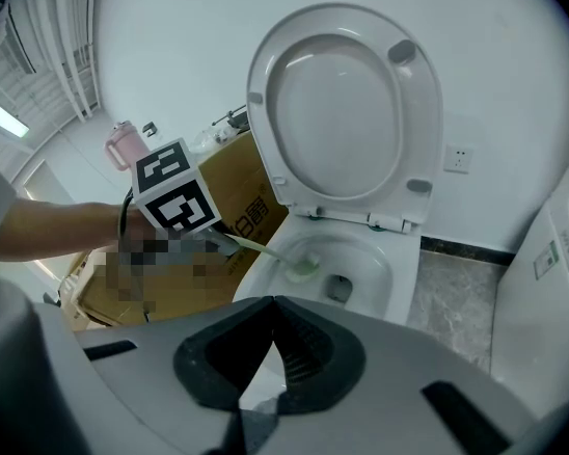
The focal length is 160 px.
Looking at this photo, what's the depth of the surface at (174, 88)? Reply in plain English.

The surface at (174, 88) has a depth from the camera of 584 millimetres.

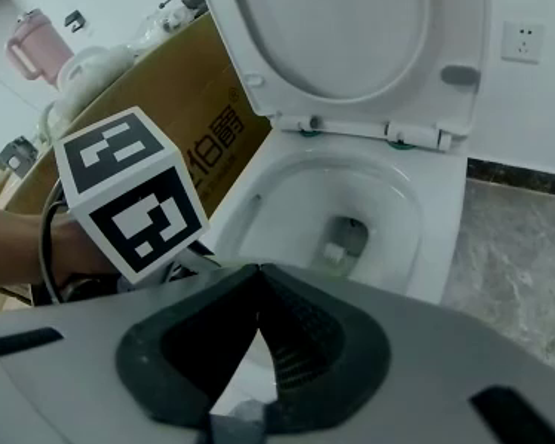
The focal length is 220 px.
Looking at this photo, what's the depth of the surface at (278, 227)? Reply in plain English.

The surface at (278, 227) has a depth from the camera of 463 millimetres.

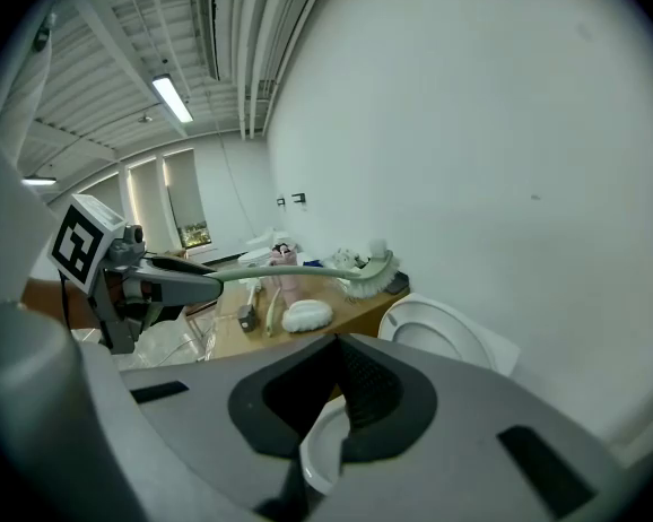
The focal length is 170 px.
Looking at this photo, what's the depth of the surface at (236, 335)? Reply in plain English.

The surface at (236, 335) has a depth from the camera of 569 millimetres.

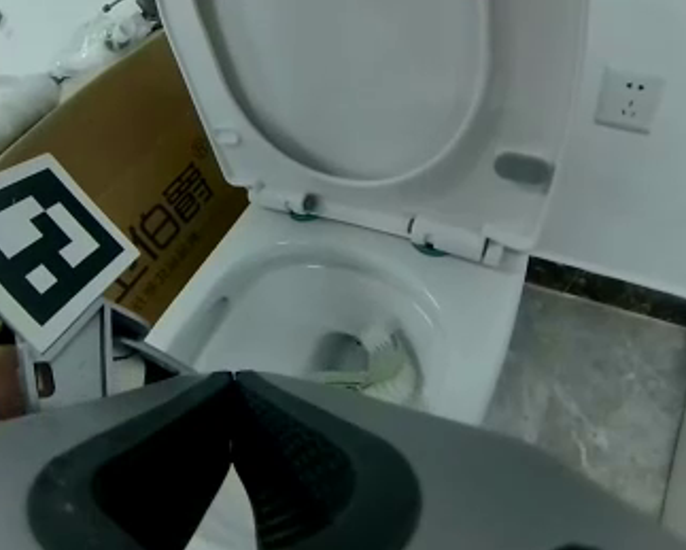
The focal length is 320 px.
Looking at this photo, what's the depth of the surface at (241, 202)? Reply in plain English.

The surface at (241, 202) has a depth from the camera of 559 millimetres.

